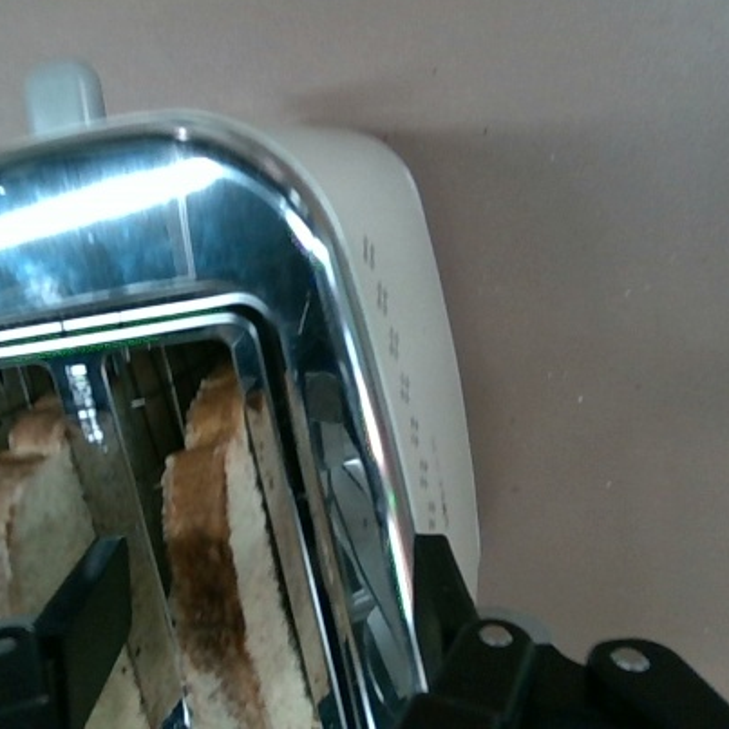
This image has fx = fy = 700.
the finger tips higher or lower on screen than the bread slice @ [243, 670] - higher
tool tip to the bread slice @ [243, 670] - 2 cm
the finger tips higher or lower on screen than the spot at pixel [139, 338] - lower
